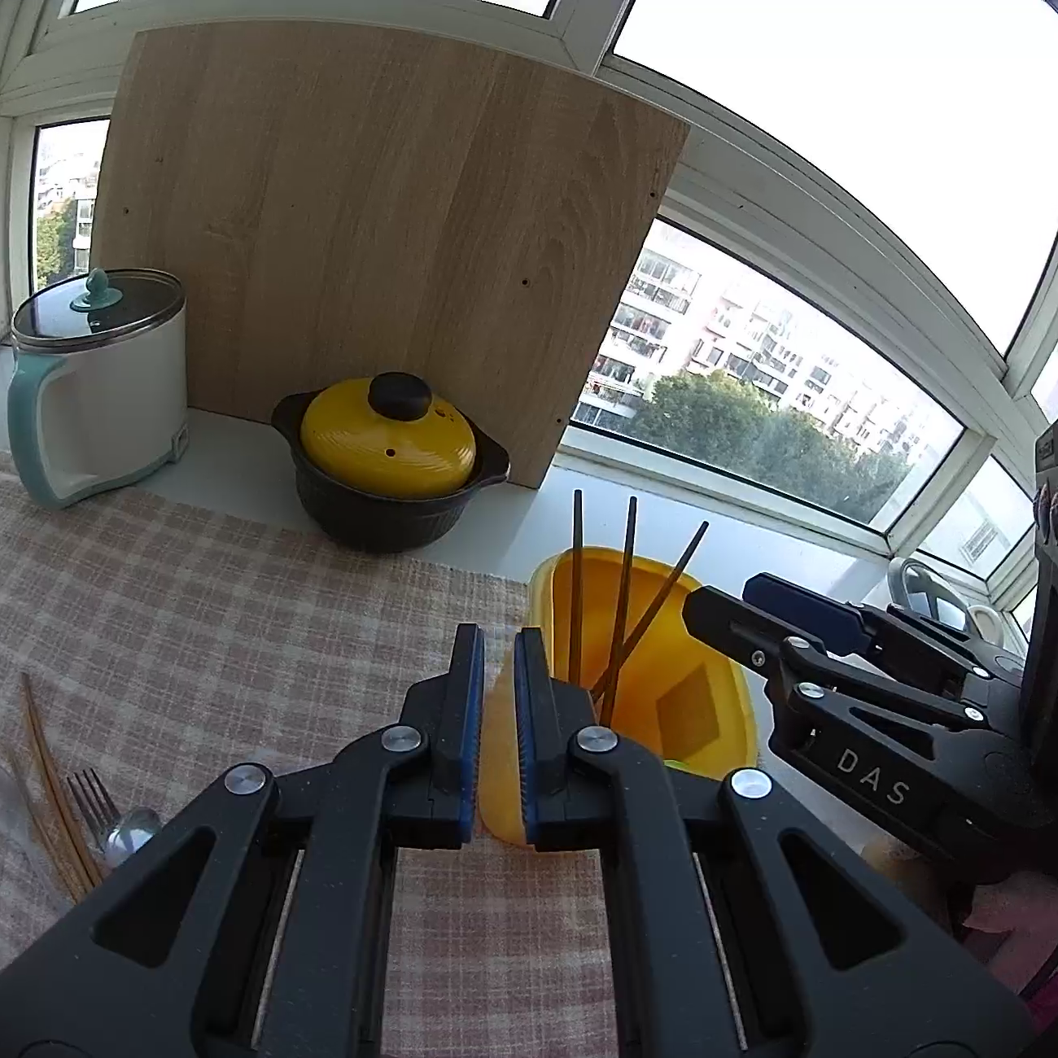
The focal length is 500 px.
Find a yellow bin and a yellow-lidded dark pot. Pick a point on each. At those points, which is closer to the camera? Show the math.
Yellow bin: at (681, 696), depth ≈ 27.2 cm
Yellow-lidded dark pot: at (342, 431), depth ≈ 35.7 cm
Depths: 27.2 < 35.7
Answer: yellow bin
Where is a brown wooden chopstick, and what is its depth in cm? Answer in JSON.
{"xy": [672, 578], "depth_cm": 27.3}
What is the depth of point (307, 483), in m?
0.363
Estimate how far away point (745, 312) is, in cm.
53.2
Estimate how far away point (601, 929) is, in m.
0.226
